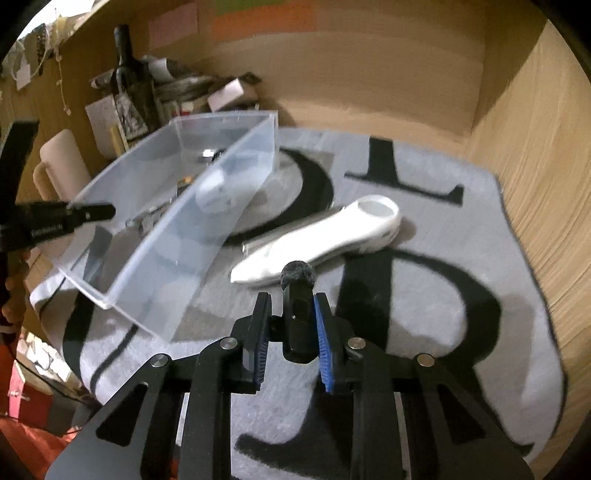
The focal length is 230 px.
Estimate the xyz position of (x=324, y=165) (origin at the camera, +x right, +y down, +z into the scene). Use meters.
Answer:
(0.047, -0.105, 0.288)

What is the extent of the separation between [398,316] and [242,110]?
0.388 m

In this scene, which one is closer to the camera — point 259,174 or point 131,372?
point 131,372

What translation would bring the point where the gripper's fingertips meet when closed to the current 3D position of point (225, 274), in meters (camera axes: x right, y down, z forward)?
(-0.053, -0.012, 0.050)

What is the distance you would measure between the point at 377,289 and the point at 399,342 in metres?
0.045

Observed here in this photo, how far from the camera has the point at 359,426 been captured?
4.2 centimetres

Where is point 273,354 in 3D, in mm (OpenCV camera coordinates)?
(-10, 70, 134)

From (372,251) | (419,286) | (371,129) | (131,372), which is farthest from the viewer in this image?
(371,129)

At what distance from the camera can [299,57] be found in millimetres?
309

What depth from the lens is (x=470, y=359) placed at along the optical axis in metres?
0.111

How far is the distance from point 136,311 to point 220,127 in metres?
0.249

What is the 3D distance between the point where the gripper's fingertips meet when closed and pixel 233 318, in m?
0.050

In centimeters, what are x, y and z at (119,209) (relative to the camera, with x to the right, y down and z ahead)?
(-20.4, -4.2, 21.7)

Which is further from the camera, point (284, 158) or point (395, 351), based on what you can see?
point (284, 158)

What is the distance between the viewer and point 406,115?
0.332 m

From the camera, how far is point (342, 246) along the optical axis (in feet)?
0.554

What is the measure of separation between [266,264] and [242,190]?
91 mm

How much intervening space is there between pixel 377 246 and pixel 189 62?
1.701 feet

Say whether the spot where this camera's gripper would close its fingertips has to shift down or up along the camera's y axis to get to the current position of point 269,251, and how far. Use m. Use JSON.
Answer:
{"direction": "up", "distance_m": 0.032}

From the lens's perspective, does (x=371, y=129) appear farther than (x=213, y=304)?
Yes

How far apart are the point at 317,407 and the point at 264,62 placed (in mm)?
497

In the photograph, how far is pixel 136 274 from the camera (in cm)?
10.1

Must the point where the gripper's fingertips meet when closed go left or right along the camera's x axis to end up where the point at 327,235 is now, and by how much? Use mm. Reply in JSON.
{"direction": "right", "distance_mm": 27}

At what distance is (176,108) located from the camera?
12.72 inches

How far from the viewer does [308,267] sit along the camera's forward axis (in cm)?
13.8

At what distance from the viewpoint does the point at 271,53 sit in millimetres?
311

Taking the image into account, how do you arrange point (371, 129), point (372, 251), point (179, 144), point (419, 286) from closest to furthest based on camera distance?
point (419, 286) < point (372, 251) < point (179, 144) < point (371, 129)
